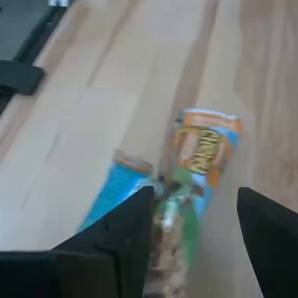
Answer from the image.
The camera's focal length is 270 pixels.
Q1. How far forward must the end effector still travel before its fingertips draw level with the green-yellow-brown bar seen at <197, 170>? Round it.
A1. Approx. 3cm

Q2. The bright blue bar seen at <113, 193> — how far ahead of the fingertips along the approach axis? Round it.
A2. Approx. 3cm

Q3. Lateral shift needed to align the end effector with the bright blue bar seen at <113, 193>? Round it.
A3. Left: 4cm

